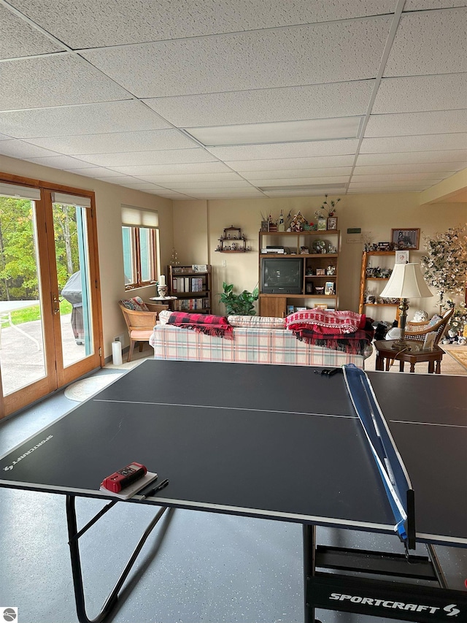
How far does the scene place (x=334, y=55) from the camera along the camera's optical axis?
1.74m

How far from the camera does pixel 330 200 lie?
23.4ft

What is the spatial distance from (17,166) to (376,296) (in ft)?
18.7

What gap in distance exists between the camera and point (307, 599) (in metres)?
1.41

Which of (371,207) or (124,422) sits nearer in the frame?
(124,422)

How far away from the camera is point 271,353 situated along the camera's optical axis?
3.98 m

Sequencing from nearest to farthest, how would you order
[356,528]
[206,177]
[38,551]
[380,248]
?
[356,528] < [38,551] < [206,177] < [380,248]

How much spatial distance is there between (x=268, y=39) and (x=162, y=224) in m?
5.88

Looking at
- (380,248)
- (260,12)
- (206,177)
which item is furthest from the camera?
(380,248)

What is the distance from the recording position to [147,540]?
7.25ft

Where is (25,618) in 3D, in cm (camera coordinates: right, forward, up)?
(-90, 177, -134)

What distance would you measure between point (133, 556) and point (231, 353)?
7.38 feet

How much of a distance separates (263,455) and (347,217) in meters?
6.27

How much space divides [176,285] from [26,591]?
5.59 m

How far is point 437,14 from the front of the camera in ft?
4.66

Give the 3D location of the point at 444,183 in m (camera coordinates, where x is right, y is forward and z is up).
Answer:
(2.78, 5.35, 1.68)

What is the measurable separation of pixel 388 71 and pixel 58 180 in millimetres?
3605

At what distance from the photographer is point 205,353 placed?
416 cm

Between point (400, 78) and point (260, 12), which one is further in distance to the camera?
point (400, 78)

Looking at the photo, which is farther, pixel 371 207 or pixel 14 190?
pixel 371 207

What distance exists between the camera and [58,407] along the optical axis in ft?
13.1

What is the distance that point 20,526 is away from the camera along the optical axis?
2348 millimetres

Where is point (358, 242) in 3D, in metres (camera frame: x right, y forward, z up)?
(2.19, 7.13, 1.20)
